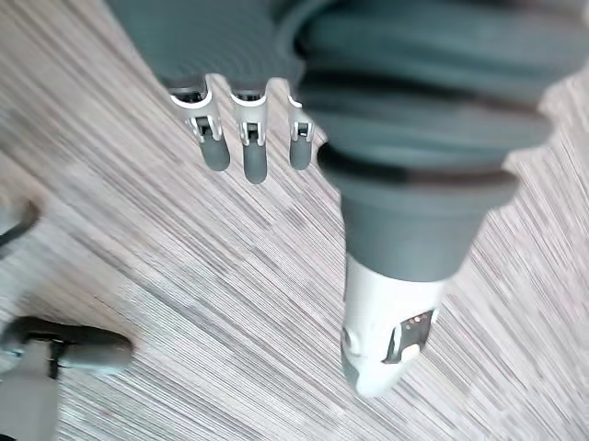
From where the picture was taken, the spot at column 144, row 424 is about 0.510 metres away.
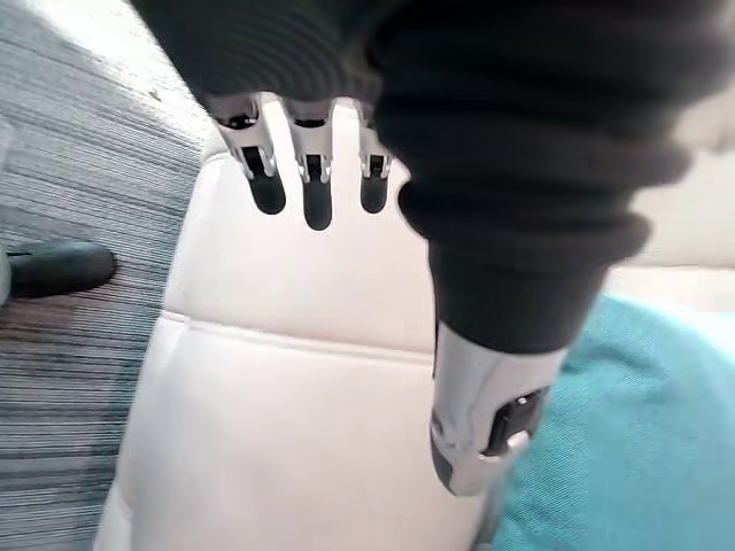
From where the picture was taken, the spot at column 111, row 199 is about 0.515 metres away.
